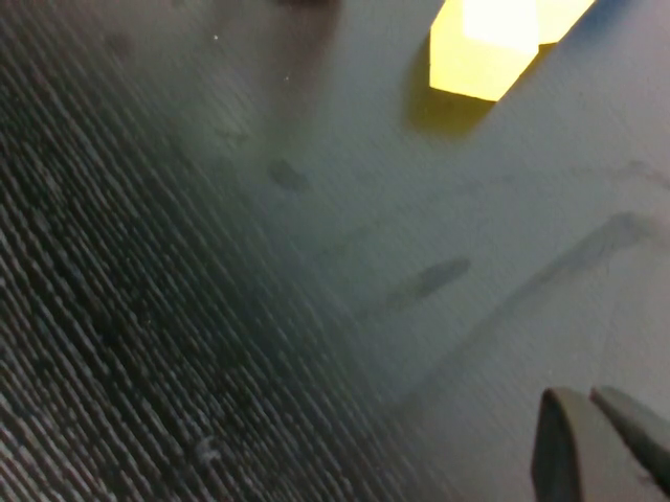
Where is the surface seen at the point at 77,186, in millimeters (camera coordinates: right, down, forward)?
(-93, -27, 238)

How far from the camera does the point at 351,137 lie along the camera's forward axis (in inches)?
11.04

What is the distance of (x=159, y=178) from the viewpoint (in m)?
0.248

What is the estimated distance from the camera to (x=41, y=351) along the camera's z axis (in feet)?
0.704

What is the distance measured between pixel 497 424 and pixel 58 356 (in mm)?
166

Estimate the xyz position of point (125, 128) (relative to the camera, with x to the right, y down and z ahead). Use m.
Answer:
(-0.080, -0.052, 0.253)

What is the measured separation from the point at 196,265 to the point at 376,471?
0.333ft

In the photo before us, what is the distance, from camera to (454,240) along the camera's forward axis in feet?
0.909

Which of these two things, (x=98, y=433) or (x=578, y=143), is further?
(x=578, y=143)

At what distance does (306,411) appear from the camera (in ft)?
0.761

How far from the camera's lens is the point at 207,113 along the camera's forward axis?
26.4 cm

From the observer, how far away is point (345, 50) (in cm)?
29.6

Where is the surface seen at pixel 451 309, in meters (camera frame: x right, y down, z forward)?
(0.052, 0.021, 0.264)

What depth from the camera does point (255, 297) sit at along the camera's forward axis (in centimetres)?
24.2

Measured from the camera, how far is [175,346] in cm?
22.7

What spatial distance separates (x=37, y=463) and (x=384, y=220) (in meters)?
0.158

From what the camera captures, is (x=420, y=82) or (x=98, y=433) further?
(x=420, y=82)

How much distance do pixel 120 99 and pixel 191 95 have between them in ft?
0.092

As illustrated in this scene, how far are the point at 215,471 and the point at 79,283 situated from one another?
0.266ft

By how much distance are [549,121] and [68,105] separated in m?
0.219
